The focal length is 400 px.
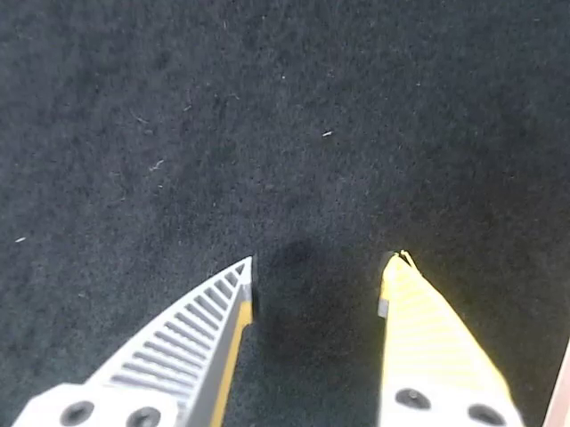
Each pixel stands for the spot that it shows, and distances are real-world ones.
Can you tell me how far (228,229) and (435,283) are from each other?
0.08 m

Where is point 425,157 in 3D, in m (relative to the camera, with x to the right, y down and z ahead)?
(0.056, -0.019, 0.151)

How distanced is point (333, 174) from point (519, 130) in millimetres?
73

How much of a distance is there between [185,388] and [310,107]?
10.6 centimetres

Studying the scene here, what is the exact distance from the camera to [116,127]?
0.15m

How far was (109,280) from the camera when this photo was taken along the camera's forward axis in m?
0.14

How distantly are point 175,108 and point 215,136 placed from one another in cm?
1.8

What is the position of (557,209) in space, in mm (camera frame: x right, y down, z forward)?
(105, 0, 152)

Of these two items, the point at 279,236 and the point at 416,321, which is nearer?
the point at 416,321

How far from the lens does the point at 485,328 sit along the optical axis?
147 millimetres

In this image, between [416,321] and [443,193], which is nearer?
[416,321]

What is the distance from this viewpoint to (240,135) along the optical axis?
0.15 metres

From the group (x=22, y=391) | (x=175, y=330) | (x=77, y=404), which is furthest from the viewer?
(x=22, y=391)

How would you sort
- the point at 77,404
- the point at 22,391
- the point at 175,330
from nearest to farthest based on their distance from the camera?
1. the point at 77,404
2. the point at 175,330
3. the point at 22,391

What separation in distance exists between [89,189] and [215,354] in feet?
0.28

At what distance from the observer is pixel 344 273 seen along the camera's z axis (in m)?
0.15

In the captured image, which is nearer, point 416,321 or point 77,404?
point 77,404

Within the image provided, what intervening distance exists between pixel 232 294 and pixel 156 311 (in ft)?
0.15

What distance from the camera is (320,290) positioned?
0.475 feet

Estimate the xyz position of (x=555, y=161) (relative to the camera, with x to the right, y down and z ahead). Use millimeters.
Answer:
(106, -18, 154)

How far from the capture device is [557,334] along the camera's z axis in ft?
0.49

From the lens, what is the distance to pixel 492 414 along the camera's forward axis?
71 mm

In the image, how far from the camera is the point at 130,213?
144 millimetres
